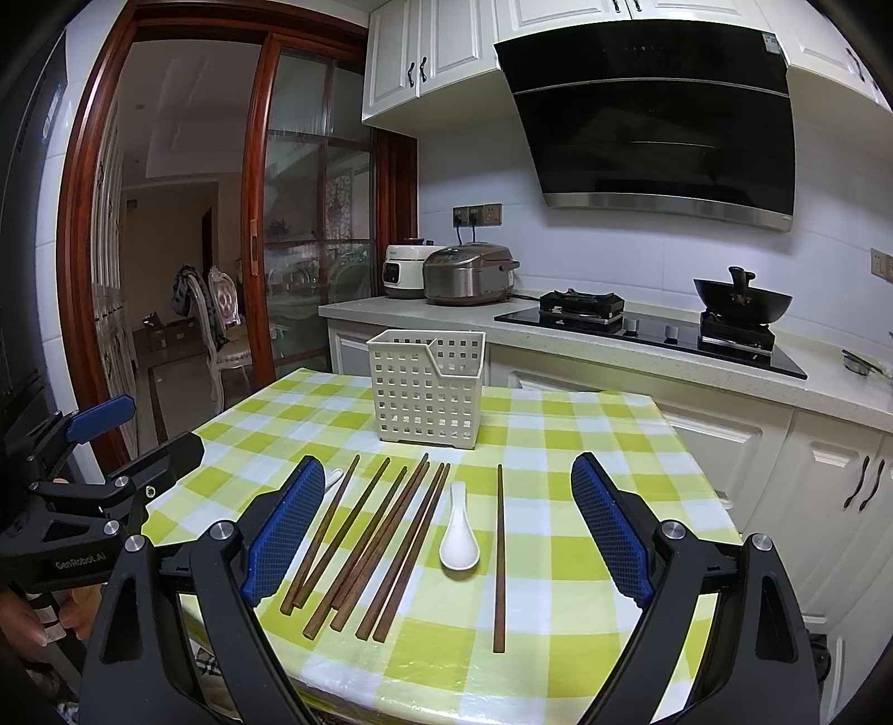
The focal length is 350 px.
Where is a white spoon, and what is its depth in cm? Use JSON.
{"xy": [460, 552], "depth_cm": 27.1}
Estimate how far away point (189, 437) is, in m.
0.124
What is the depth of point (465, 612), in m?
0.224
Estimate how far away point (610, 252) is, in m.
1.102
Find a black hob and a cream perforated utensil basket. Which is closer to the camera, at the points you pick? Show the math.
Black hob: at (671, 330), depth: about 64.4 cm
Cream perforated utensil basket: at (426, 373), depth: about 44.0 cm
Comparison: 44.0 < 64.4
Closer to the camera: cream perforated utensil basket
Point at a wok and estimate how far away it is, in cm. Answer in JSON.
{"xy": [739, 303], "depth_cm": 57.2}
